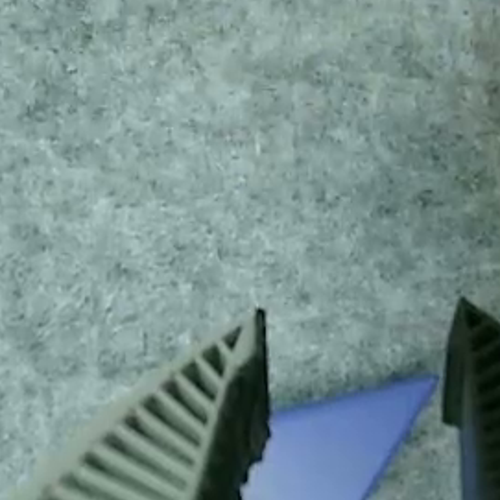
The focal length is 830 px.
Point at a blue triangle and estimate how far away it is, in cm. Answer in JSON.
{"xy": [329, 465], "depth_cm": 17.4}
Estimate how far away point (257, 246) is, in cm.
18.6
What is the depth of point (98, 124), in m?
0.19
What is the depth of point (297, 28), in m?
0.18
